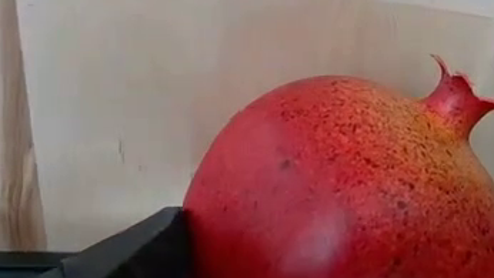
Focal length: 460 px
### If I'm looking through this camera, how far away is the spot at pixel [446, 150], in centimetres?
8.1 cm

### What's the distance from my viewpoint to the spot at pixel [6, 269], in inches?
5.9 in

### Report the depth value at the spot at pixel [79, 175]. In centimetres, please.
14.1 cm

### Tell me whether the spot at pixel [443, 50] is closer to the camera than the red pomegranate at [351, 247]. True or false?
False

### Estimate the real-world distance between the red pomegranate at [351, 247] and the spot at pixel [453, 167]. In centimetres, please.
2.4 cm

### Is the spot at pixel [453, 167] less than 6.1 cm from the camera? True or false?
False

